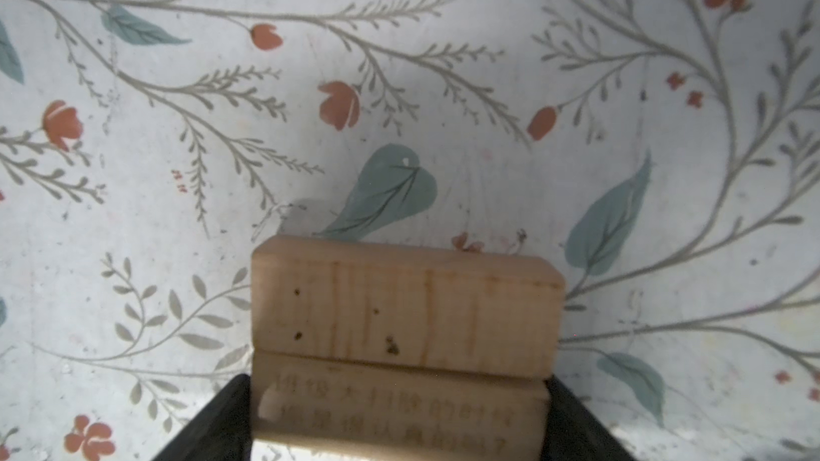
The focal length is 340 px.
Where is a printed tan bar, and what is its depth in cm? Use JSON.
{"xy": [395, 419], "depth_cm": 8.4}
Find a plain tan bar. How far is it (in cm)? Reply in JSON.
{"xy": [403, 308], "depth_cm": 8.1}
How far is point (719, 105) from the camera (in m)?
0.08
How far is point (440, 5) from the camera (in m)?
0.08
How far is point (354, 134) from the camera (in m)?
0.09
